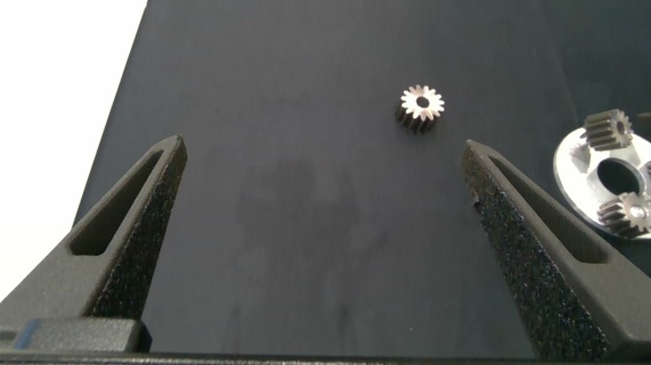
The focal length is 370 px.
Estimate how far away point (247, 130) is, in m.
0.445
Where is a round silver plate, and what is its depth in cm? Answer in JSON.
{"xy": [577, 159], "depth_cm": 42.2}
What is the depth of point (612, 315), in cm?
6.6
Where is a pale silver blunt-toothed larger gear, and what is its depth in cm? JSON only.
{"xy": [627, 213], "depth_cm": 36.1}
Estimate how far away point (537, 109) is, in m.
0.465
